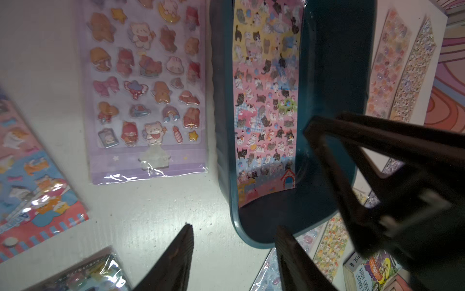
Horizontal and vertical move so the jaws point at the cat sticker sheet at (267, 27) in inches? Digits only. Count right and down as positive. 1.5, -4.5
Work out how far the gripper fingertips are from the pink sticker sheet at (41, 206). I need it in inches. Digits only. 5.9
